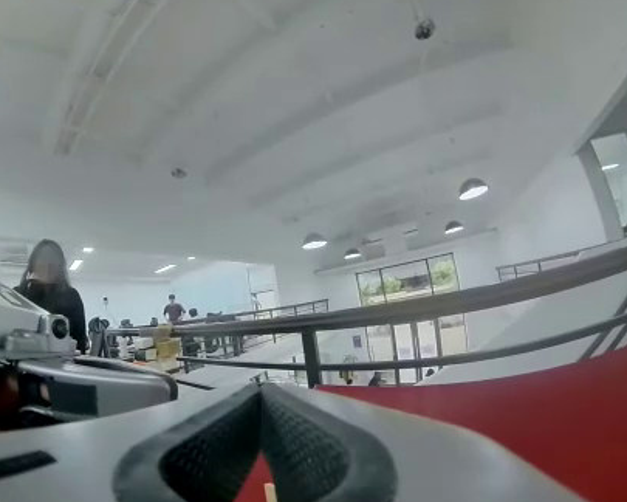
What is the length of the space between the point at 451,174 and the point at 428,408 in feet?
21.133

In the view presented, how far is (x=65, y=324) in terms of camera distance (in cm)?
11.9

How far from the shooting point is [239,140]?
359.2cm

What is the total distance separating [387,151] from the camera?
4.631 meters

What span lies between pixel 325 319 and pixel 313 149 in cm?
394.1

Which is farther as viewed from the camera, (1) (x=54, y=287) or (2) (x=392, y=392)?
(1) (x=54, y=287)

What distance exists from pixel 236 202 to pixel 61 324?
548.4cm

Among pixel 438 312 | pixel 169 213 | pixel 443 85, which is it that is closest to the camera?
pixel 438 312

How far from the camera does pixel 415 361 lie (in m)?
0.876

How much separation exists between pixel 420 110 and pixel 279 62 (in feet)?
8.201

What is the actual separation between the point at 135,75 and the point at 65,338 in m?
3.283

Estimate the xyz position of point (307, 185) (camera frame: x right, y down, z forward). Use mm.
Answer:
(-113, -1495, 5278)

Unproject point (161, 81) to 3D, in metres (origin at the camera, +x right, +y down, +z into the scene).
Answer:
(-1.702, -2.134, 2.112)

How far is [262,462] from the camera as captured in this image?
0.390 m

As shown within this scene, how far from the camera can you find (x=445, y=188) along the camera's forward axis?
6227 millimetres

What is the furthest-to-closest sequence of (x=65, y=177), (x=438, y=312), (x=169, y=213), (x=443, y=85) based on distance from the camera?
(x=169, y=213), (x=443, y=85), (x=65, y=177), (x=438, y=312)

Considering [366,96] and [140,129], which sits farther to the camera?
[366,96]

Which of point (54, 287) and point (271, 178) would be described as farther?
point (271, 178)

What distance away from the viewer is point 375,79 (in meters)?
3.029

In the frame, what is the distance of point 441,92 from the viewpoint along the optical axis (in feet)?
10.783

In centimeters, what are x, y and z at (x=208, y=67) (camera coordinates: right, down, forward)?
(-112.1, -223.2, 221.1)

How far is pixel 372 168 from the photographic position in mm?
5080

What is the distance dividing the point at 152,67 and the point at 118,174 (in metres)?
1.913
